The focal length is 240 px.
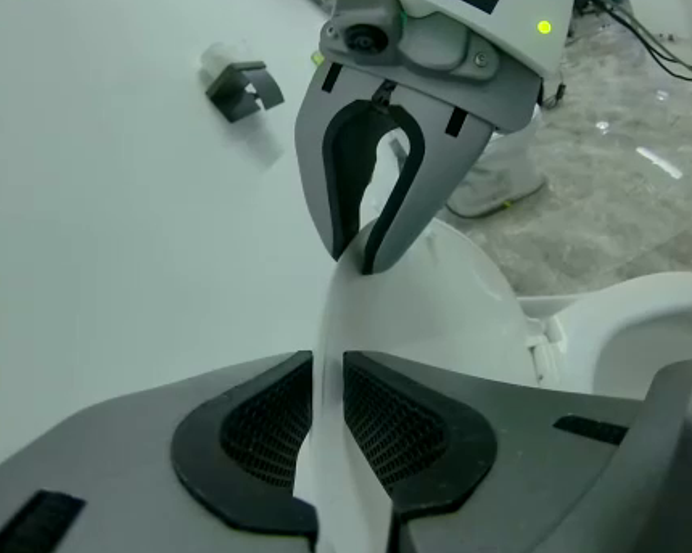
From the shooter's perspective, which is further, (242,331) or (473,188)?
(473,188)

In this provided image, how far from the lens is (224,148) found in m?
0.441

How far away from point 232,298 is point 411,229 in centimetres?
35.3

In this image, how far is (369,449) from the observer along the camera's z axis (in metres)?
0.100

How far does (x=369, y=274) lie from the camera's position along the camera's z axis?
0.470 ft

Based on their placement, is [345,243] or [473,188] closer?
[345,243]

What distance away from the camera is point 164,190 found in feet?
1.028

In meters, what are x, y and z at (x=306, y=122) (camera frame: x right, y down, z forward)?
(-0.020, -0.083, 0.113)

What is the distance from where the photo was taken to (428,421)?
2.64 inches

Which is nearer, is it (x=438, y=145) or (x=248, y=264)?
(x=438, y=145)

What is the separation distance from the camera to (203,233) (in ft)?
1.195

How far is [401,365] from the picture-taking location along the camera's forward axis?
0.103m

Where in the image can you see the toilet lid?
(446, 291)

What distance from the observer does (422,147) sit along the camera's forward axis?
0.098 m

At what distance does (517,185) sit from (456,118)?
1358 millimetres

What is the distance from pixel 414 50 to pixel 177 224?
1.283 ft

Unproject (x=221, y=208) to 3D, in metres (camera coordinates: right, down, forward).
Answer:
(-0.234, -0.124, 0.407)

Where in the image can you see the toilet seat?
[655,315]

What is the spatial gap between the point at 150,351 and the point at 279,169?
0.517 metres
